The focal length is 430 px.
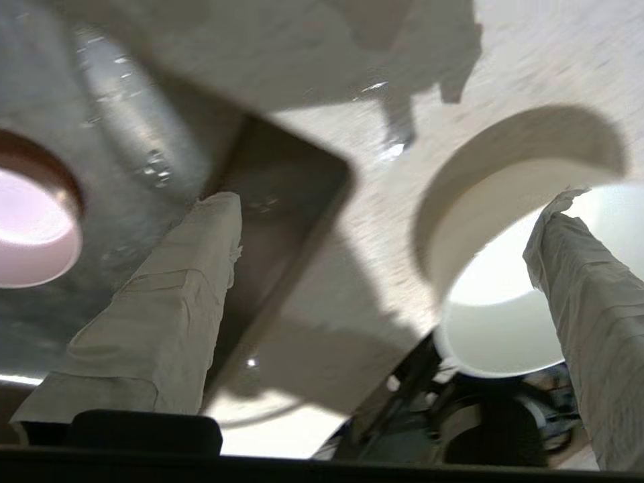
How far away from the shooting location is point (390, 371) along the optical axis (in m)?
0.290

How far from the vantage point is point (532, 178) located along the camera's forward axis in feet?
0.659

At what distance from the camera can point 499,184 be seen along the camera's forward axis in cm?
20.4

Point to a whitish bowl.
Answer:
[507,314]

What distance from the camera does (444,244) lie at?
0.214 m

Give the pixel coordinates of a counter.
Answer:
(587,67)

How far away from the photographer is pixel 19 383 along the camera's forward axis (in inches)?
21.39

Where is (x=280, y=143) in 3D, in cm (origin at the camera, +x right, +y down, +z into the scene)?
(-1.8, -4.3, 19.4)

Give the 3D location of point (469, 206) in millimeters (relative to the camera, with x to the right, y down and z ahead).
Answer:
(72, -17, 207)

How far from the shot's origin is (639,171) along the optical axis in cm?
22.4

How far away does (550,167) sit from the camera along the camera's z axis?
204 millimetres

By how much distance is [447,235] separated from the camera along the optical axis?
0.701 feet
